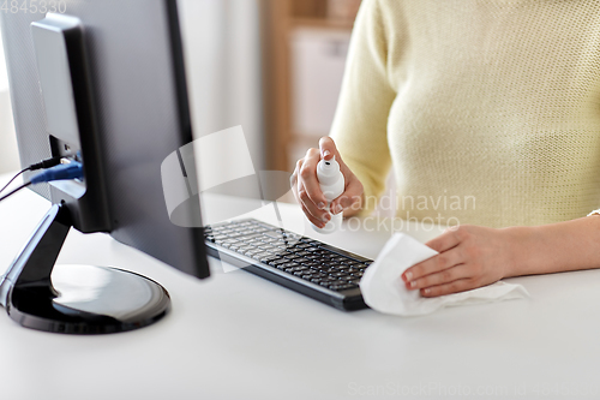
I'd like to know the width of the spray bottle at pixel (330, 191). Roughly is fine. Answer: About 3 cm
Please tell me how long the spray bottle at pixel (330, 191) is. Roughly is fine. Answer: About 10 cm
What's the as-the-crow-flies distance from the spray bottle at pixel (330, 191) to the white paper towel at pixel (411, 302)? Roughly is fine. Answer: About 23 cm
